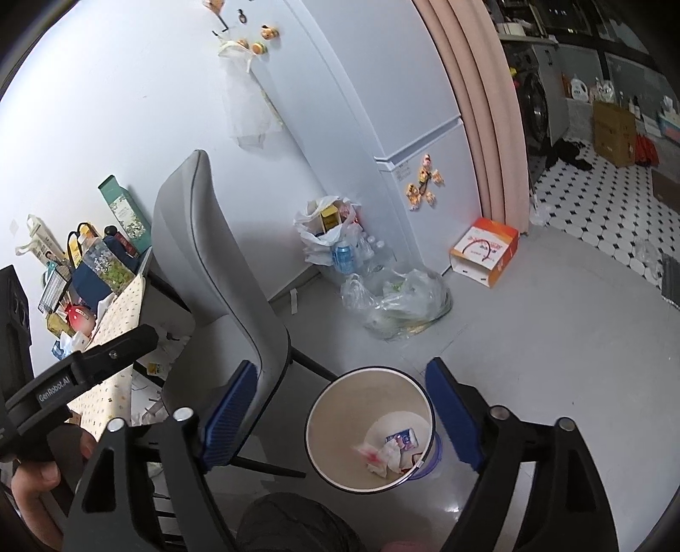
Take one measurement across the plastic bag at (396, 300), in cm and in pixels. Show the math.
Real size ~ 25.2 cm
Edge pixels: (389, 267), (404, 334)
Apparent size = sqrt((404 - 389)**2 + (334 - 267)**2) = 69 px
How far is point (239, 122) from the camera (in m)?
0.840
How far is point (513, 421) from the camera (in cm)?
6.2
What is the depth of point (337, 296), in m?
1.254
